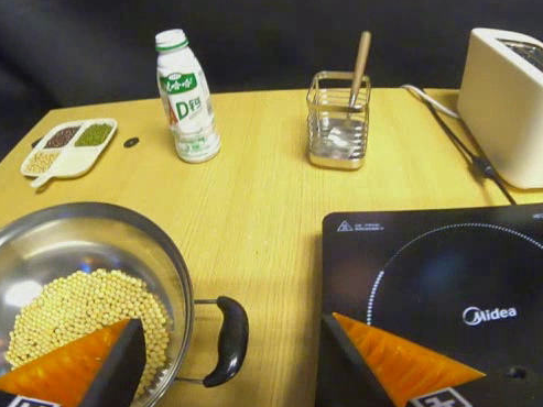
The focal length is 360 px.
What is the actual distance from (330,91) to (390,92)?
20.2 centimetres

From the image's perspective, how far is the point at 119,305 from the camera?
303mm

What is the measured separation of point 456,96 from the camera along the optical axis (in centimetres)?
56.9

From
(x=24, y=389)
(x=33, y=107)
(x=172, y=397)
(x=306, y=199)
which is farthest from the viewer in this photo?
(x=33, y=107)

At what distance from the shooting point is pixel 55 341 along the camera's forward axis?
0.897 feet

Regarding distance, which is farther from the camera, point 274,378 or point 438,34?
point 438,34

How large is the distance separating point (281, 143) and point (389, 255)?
27.7cm

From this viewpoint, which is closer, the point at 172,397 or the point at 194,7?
the point at 172,397

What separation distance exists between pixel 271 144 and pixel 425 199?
0.769 ft

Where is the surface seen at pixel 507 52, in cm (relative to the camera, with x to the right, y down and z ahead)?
(32.2, -21.1, 34.9)

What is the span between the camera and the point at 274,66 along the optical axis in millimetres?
700

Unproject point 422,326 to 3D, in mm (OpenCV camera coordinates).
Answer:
(117, 108, 238)

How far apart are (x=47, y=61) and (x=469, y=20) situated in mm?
952

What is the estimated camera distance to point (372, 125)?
0.525 metres

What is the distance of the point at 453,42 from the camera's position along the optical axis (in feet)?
2.104

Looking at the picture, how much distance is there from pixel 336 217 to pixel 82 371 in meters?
0.270

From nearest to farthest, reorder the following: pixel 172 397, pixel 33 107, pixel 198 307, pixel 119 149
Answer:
pixel 172 397 < pixel 198 307 < pixel 119 149 < pixel 33 107

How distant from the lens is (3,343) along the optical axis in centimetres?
25.6

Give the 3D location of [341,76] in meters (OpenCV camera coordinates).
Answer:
(0.102, -0.196, 0.453)

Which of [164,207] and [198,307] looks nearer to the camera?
[198,307]

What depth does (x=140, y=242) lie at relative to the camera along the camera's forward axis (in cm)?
30.6

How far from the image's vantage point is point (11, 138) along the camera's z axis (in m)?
0.686

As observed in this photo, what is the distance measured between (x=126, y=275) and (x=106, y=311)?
4.7 cm
